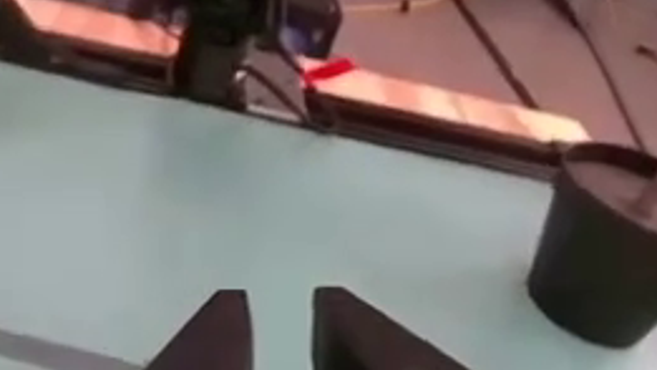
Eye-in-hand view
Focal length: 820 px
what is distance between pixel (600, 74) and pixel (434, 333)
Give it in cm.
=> Best guess: 340.3 cm.
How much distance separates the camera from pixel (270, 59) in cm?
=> Approximately 64.6 cm.
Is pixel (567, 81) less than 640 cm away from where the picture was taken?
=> Yes
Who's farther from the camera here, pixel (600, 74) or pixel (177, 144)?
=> Pixel (600, 74) is the more distant one.
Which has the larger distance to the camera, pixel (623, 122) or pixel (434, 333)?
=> Pixel (623, 122) is more distant.
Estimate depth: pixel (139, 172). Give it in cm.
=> Roughly 53.1 cm.
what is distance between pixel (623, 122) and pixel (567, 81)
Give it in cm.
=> Approximately 31.5 cm.
